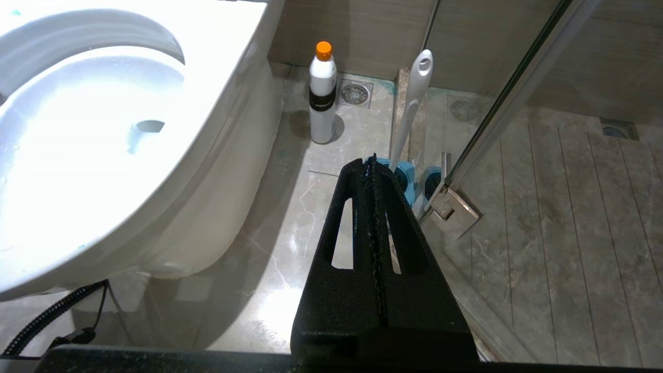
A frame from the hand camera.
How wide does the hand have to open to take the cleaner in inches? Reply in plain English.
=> About 2.2 in.
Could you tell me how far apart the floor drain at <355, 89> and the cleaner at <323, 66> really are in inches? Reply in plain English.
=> I'd say 10.4 in.
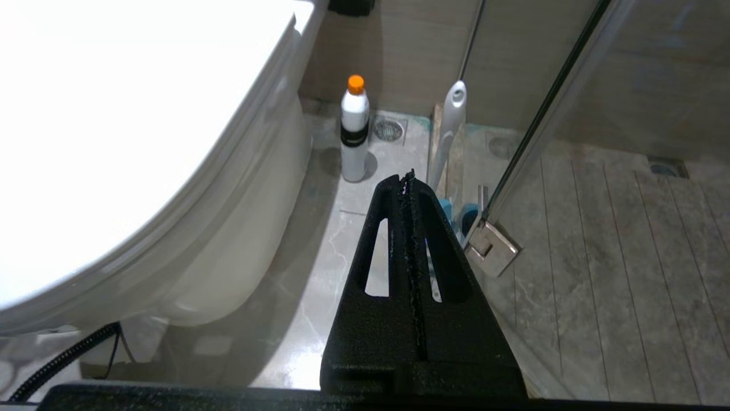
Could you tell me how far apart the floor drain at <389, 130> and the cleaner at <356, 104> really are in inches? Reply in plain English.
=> I'd say 10.1 in.
